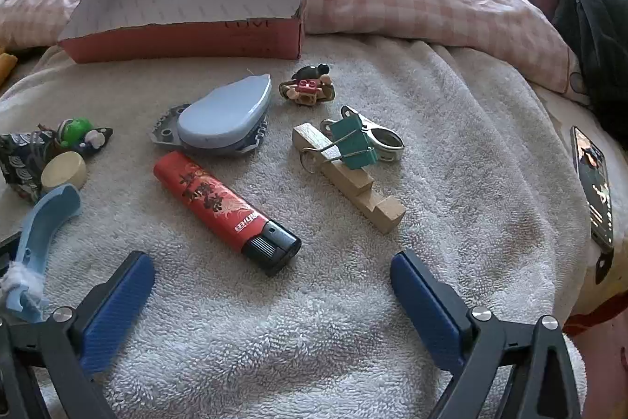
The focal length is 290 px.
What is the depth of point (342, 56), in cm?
26.0
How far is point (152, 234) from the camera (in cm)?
12.1
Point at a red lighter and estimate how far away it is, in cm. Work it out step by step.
Pixel: (226, 210)
Opposite edges: (210, 230), (237, 194)
Size in the image = sqrt((237 - 210)**2 + (230 - 194)**2) = 45 px
Physical size ~ 1.9 cm
Depth = focal length * physical size / size in the image = 290 * 1.9 / 45 = 12.2 cm
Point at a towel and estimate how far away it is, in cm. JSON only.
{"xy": [273, 324], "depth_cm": 9.3}
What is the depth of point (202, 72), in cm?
23.3
